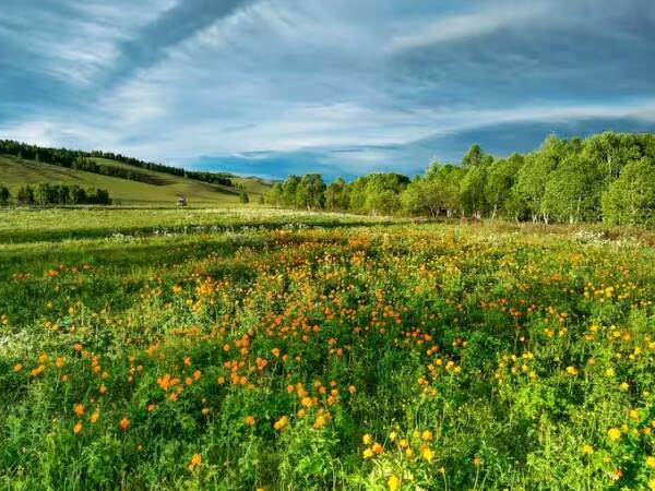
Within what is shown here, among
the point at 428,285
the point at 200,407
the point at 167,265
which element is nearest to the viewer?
the point at 200,407

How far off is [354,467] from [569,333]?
6079mm

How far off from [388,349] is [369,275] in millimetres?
5594

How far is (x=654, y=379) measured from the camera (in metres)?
6.45

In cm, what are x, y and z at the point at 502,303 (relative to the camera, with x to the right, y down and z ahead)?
(419, 140, 1034)

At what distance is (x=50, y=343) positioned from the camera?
341 inches

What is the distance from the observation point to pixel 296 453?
454 centimetres

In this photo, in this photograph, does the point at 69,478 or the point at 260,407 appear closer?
the point at 69,478

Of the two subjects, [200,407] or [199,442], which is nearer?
[199,442]

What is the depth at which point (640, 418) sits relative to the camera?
497cm

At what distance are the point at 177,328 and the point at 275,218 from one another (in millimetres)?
34319

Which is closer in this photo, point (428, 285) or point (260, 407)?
point (260, 407)

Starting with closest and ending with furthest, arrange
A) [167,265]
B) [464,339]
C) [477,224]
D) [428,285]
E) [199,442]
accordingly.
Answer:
[199,442]
[464,339]
[428,285]
[167,265]
[477,224]

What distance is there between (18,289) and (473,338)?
12307 millimetres

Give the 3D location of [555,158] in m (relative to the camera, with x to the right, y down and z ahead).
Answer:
(31.80, -12.11, 60.50)

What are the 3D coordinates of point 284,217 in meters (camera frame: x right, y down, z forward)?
(-4.58, -2.95, 45.89)

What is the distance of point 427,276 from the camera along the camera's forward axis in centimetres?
1302

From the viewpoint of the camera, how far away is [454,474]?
4458 millimetres

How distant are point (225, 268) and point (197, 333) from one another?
5.76 meters

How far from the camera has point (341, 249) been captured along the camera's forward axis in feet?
58.1

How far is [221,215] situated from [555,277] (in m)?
40.9

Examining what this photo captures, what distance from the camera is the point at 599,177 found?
54070 mm

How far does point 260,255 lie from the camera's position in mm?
16412
